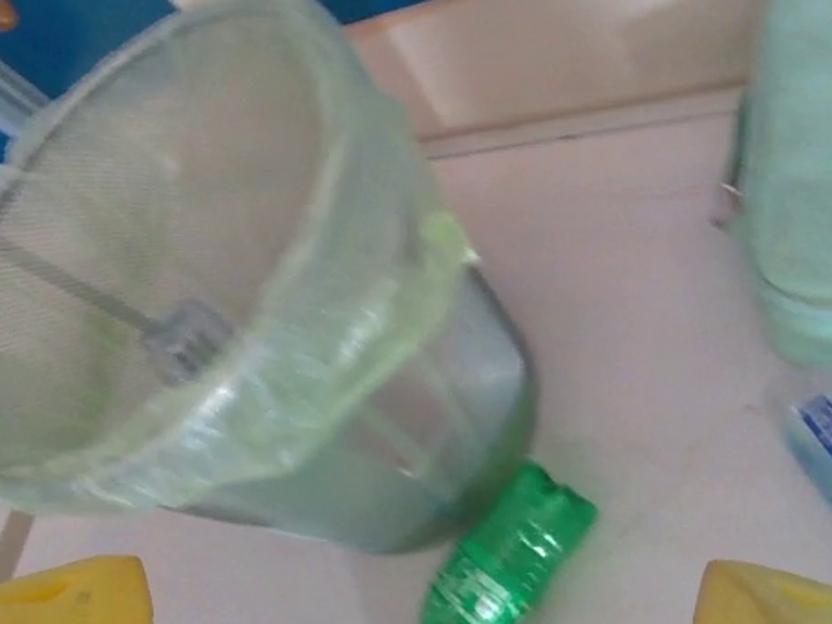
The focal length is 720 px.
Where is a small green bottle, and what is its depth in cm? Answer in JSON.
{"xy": [496, 573], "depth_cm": 40.9}
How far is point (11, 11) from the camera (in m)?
0.653
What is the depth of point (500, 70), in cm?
59.6
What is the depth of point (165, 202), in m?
0.468
